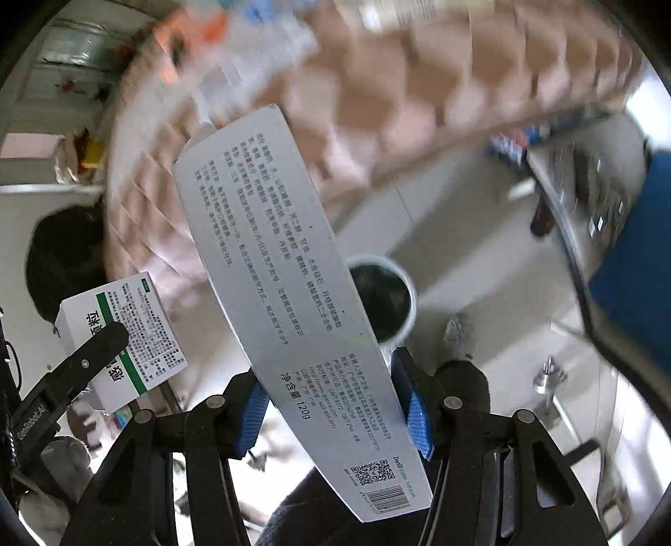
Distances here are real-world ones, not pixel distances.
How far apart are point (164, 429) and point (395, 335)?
630 mm

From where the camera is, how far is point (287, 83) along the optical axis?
152 mm

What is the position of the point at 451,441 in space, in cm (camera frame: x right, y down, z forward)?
(3.5, 4.6, 6.0)

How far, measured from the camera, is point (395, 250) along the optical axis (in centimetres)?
87.0

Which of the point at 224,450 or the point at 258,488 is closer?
the point at 224,450

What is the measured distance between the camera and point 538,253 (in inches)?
26.53

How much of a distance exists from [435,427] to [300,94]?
0.21 m

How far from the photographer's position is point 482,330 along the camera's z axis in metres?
0.78

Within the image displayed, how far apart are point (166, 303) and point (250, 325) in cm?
38.4

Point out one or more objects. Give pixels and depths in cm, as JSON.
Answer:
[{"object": "long white carton", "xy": [289, 294], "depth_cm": 9.0}, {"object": "round bin", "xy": [384, 303], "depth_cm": 78.4}]

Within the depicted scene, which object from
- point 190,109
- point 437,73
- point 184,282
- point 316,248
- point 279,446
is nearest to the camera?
point 316,248

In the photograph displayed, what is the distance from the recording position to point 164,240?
0.23 m

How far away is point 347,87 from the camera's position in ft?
0.45

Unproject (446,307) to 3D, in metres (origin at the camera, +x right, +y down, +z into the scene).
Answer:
(0.387, 0.074, 0.823)

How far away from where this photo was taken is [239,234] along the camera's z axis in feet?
0.29

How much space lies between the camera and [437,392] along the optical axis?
0.08 metres

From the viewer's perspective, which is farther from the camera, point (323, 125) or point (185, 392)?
point (185, 392)

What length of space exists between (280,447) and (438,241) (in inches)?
50.54
